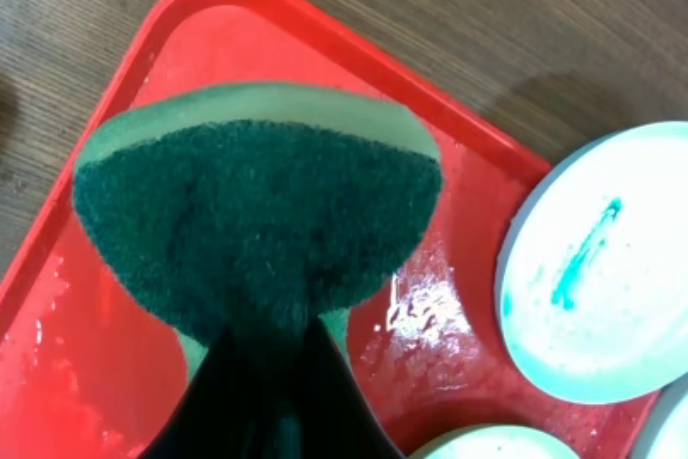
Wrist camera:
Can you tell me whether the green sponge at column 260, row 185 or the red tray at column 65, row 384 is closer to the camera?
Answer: The green sponge is nearer the lens.
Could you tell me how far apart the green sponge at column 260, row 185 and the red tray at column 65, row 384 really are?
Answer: Roughly 0.249 m in a straight line.
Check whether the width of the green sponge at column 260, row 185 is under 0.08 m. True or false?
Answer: true
